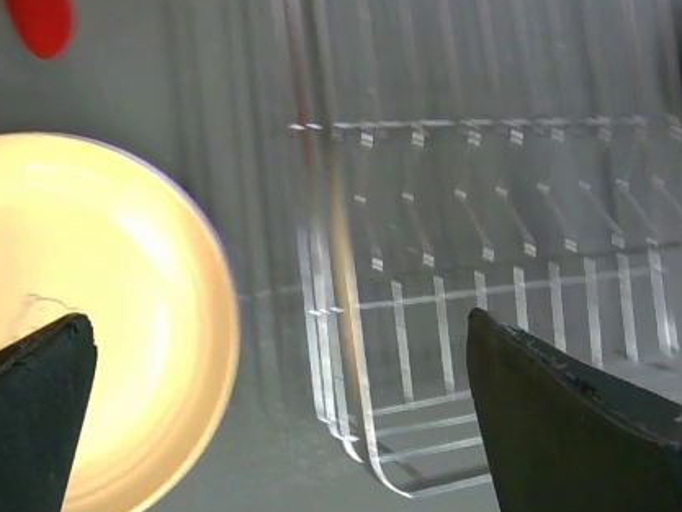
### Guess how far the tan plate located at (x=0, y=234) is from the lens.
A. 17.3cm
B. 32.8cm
B

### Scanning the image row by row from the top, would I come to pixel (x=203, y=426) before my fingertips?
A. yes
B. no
B

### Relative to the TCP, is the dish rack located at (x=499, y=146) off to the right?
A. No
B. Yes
B

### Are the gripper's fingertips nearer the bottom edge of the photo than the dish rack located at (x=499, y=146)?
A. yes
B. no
A

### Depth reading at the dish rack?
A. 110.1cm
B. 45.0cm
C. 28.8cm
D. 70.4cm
B

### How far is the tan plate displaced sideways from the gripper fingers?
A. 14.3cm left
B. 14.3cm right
A

